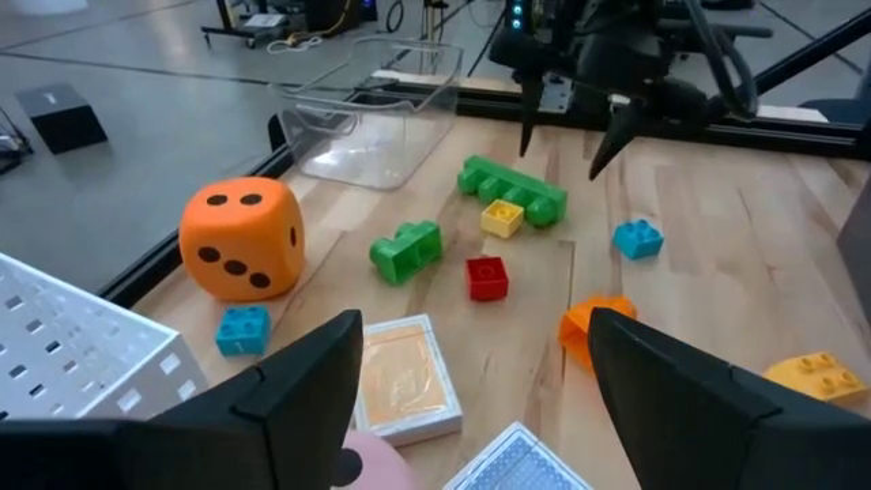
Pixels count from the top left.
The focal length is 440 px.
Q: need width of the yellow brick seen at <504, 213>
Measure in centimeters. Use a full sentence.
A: The physical width of the yellow brick seen at <504, 213> comes out to 3.7 cm.
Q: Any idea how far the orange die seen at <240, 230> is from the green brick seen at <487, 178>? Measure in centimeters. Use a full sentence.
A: Between the orange die seen at <240, 230> and the green brick seen at <487, 178>, the distance is 26.3 cm.
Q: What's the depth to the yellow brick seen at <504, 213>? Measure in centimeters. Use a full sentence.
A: Looking through the camera, the yellow brick seen at <504, 213> is about 44.3 cm away.
